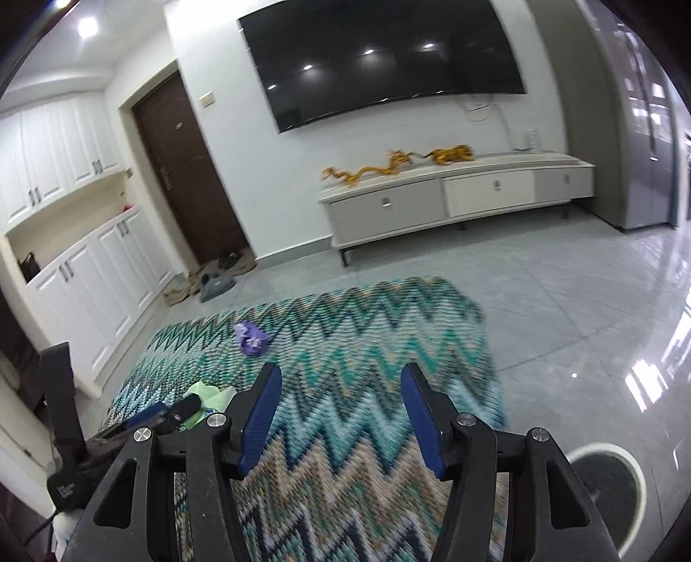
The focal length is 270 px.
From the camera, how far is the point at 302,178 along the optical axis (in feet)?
4.79

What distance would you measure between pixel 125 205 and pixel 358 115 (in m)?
2.27

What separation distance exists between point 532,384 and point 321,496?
72.4cm

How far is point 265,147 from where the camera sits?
4.386 feet

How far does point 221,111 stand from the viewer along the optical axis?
1.19m

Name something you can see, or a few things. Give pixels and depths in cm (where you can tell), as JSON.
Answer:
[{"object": "white-rimmed trash bin", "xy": [635, 471]}, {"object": "purple wrapper", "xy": [253, 340], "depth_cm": 31.2}, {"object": "green wrapper", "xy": [207, 396], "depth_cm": 25.2}]

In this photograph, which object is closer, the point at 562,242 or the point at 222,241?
the point at 562,242

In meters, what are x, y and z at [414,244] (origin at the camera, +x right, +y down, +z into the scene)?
(0.418, -0.325, 1.459)

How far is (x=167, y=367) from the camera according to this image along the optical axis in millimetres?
371

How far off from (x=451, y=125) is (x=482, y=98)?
310 millimetres

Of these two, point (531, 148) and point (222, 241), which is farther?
point (222, 241)

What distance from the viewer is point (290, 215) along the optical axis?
160.8 cm

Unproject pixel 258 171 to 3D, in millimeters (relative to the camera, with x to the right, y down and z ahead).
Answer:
(-504, -792, 1429)

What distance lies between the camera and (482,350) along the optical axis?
0.767 feet

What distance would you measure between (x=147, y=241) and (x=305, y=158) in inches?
67.99

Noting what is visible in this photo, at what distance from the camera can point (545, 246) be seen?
42.29 inches

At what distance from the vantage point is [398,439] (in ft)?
0.62

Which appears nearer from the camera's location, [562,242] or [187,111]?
[562,242]
